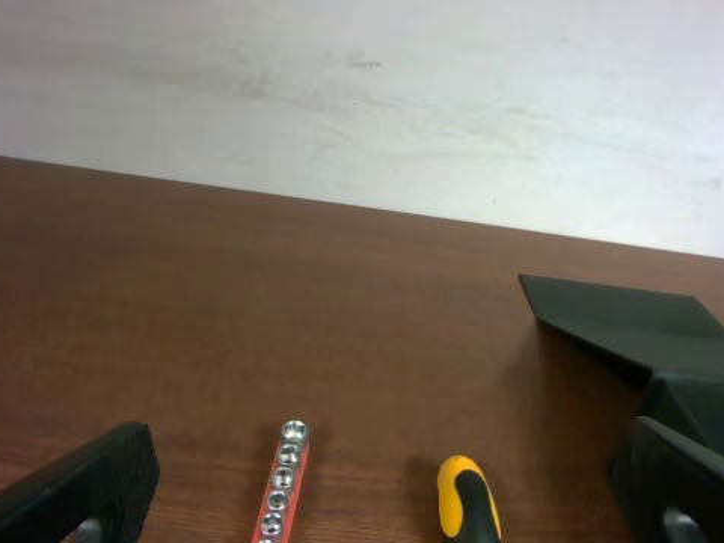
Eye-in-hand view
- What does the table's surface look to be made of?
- Wood, or a wood-look laminate.
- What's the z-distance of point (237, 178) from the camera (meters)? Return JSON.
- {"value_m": 0.623}
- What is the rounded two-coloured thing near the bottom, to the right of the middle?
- It looks like the handle of a hand tool, perhaps a screwdriver.
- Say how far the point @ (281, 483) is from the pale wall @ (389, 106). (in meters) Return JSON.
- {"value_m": 0.444}
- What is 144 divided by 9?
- 16
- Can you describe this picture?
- It shows a brown tabletop against a pale wall, with a red strip holding a row of shiny metal pieces, a yellow and black handle, a dark angular object on the right, and dark gripper fingers at the lower edges.
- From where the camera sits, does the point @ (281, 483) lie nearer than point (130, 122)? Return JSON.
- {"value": true}
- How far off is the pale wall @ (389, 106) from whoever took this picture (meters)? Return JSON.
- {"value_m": 0.569}
